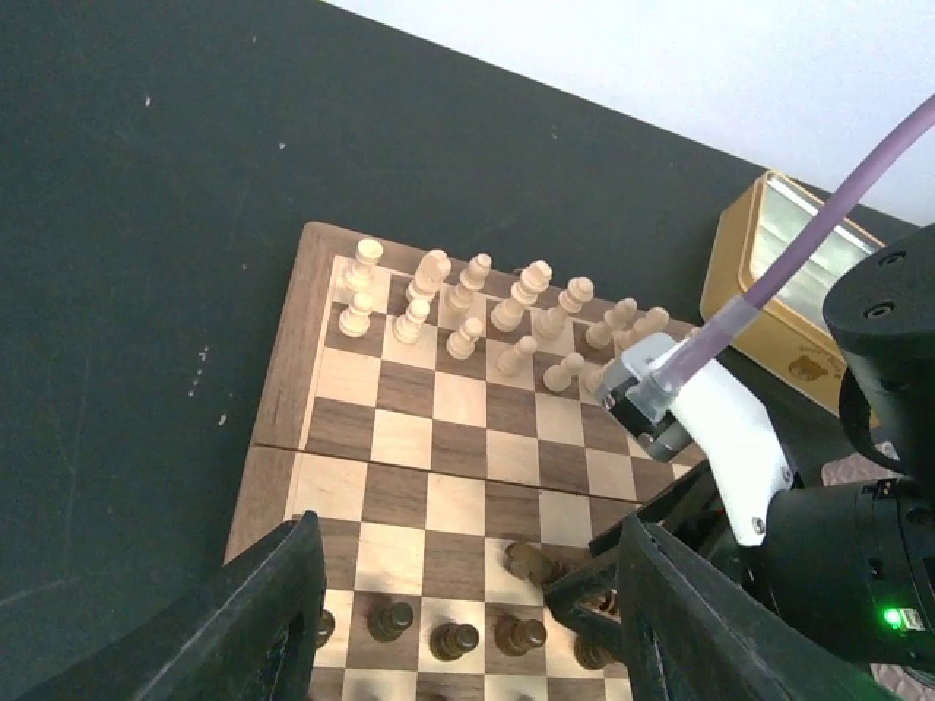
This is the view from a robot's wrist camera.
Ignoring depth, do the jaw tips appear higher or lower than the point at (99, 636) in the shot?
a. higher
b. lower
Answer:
a
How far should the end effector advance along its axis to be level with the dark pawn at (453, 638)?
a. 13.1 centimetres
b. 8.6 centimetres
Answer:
b
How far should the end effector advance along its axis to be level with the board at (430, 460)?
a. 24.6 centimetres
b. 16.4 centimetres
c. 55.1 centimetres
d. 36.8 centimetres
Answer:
b
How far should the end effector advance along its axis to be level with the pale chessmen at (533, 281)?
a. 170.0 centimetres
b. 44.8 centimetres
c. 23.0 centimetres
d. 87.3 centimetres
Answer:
c
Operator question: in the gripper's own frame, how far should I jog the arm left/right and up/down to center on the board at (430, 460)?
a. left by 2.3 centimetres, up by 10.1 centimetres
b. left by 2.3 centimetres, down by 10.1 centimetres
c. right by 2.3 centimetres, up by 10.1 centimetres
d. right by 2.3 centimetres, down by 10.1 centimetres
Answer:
b
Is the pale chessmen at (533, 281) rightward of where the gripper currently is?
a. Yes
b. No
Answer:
a
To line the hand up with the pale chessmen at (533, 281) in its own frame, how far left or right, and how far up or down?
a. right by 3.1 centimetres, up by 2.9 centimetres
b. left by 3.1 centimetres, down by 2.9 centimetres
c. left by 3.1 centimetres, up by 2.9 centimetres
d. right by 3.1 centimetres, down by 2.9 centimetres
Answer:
d
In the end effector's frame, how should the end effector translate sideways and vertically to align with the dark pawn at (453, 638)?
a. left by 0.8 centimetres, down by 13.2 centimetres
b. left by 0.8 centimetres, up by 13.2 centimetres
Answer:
a
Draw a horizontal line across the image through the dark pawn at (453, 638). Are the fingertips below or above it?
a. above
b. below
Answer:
a
